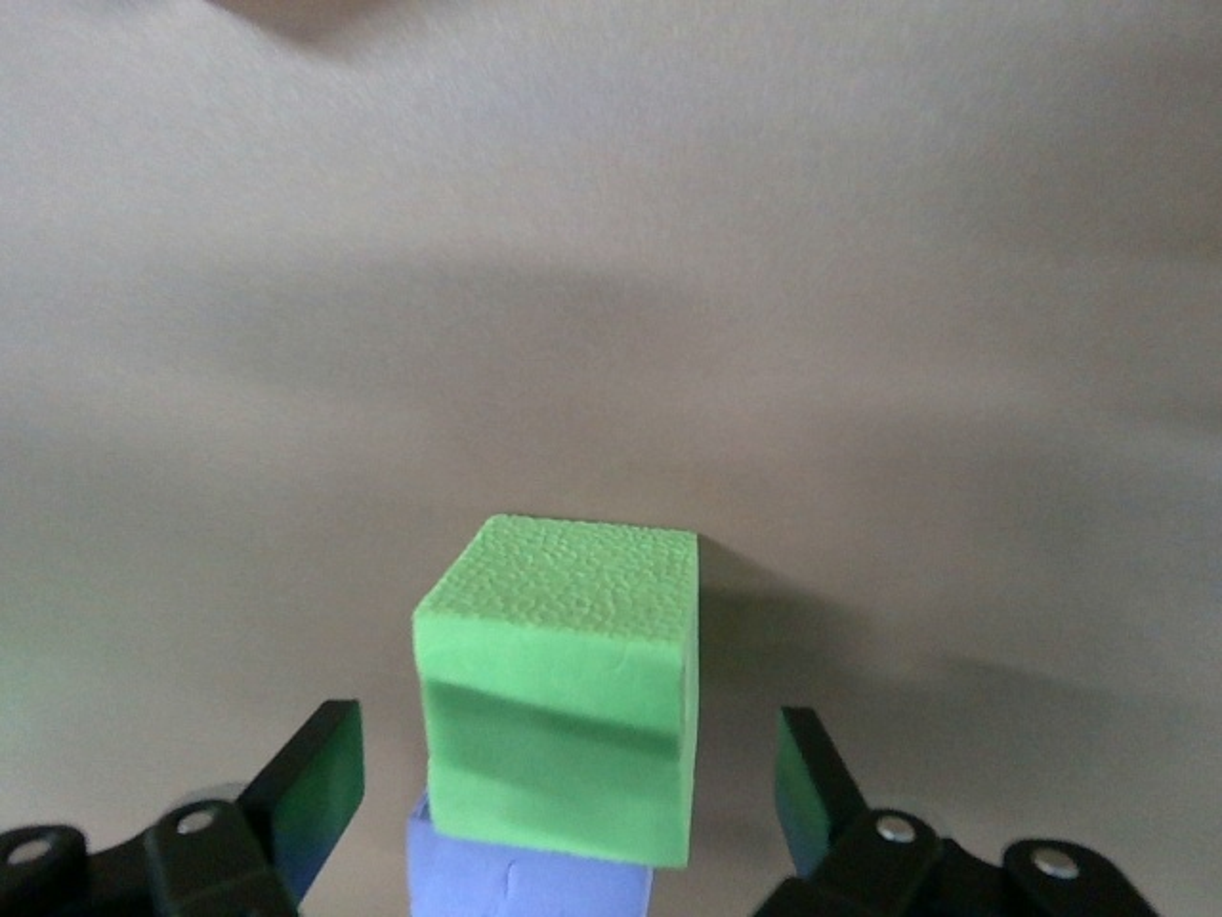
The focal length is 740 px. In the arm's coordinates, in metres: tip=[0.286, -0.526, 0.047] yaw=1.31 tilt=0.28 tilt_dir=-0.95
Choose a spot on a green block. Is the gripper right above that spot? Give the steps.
Green block: at (558, 631)
Where the gripper would land: (570, 746)
Gap right in the picture ≈ 0.001 m
Gap up in the picture ≈ 0.033 m
Picture right, in the arm's axes = (cos(yaw), sin(yaw)) = (cos(1.31), sin(1.31)) = (0.258, 0.966)
Picture up, in the arm's axes = (-sin(yaw), cos(yaw)) = (-0.966, 0.258)
Move = gap right × picture right + gap up × picture up = 0.001 × (0.258, 0.966) + 0.033 × (-0.966, 0.258) = (-0.032, 0.009) m
Target = tip + move = (0.286, -0.526) + (-0.032, 0.009) = (0.254, -0.517) m
Length of the move = √((-0.032)² + 0.009²) = 0.033 m
Lined up (within 0.02 m)? 0.033 ≥ 0.02, so no
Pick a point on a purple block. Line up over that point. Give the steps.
Purple block: at (455, 877)
Where the gripper would land: (570, 746)
Gap right in the picture ≈ -0.030 m
Gap up in the picture ≈ -0.040 m
Picture right, in the arm's axes = (cos(yaw), sin(yaw)) = (cos(1.31), sin(1.31)) = (0.258, 0.966)
Picture up, in the arm's axes = (-sin(yaw), cos(yaw)) = (-0.966, 0.258)
Move = gap right × picture right + gap up × picture up = -0.030 × (0.258, 0.966) + (-0.040) × (-0.966, 0.258) = (0.031, -0.039) m
Target = tip + move = (0.286, -0.526) + (0.031, -0.039) = (0.317, -0.565) m
Length of the move = √(0.031² + (-0.039)²) = 0.050 m
Lined up before the move (within 0.02 m)? 0.050 ≥ 0.02, so no
